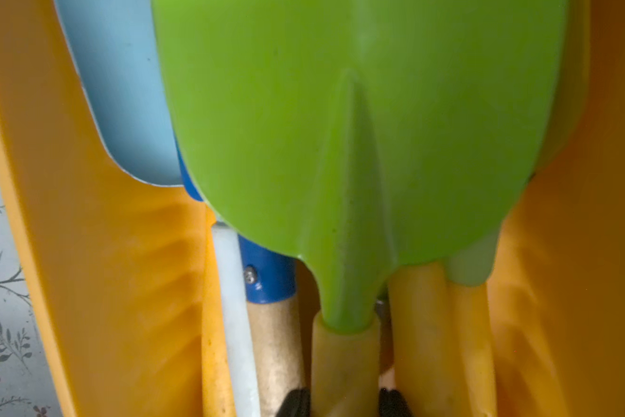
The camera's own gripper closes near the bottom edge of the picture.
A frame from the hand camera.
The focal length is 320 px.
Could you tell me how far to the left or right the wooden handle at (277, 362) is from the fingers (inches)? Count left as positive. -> 0.9
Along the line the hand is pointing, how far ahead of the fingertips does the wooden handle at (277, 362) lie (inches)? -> 0.6
